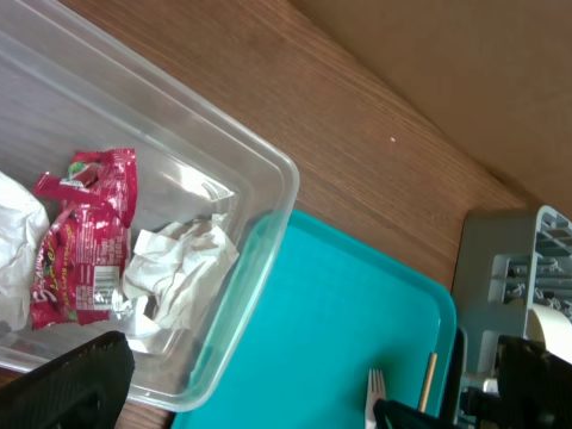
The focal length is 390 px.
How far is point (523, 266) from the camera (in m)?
0.455
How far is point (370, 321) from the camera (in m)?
0.440
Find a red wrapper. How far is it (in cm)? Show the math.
Pixel: (84, 255)
Edge pixels: (81, 324), (87, 153)
Size in the image = √((87 − 81)² + (324 − 153)²) = 171 px
Real size ≈ 12.5 cm
Distance = focal length × real size ÷ size in the image = 390 × 12.5 ÷ 171 = 28.5 cm
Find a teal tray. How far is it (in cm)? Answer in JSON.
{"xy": [354, 315], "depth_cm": 43.0}
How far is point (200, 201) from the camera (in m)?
0.360
